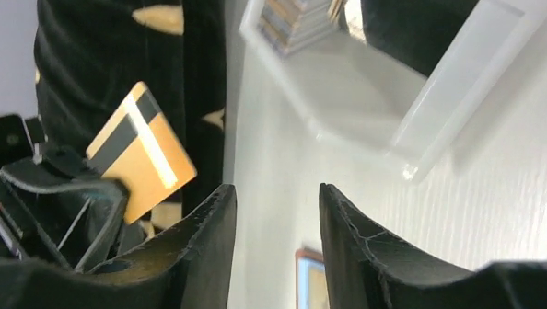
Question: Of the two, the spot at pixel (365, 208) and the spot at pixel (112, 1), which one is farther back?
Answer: The spot at pixel (112, 1).

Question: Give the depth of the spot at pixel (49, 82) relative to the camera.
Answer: I'd estimate 492 mm.

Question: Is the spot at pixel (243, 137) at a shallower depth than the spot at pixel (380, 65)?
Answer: No.

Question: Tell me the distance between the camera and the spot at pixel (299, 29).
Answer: Depth: 267 mm.

